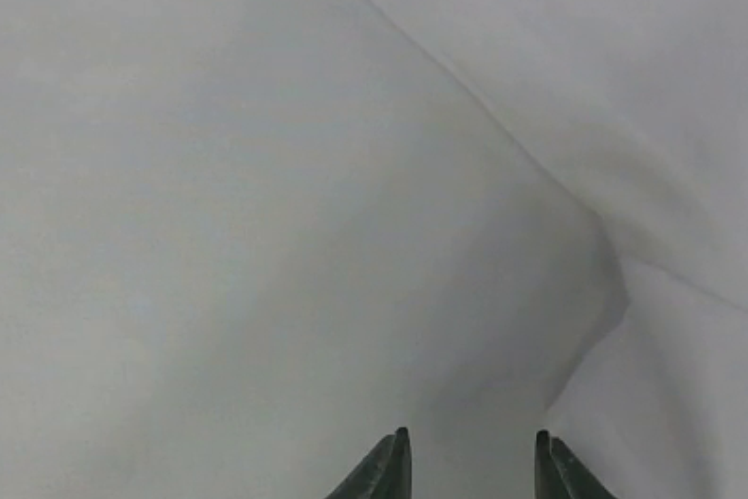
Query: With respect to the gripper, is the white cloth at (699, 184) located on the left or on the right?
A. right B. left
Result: A.
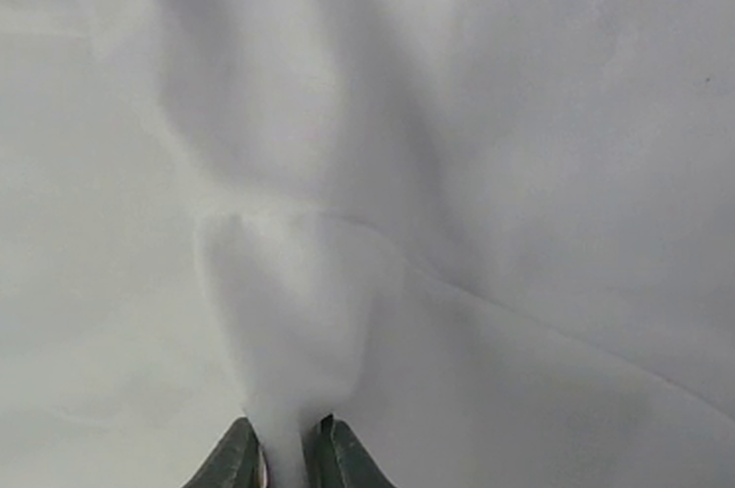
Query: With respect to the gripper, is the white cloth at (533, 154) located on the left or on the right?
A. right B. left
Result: A.
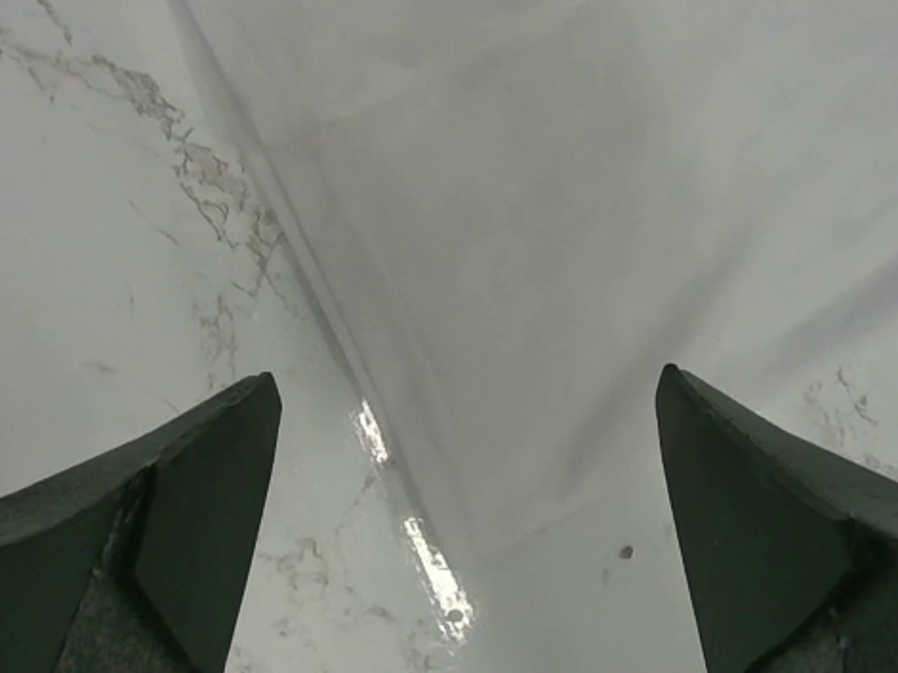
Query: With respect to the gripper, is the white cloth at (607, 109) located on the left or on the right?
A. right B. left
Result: A.
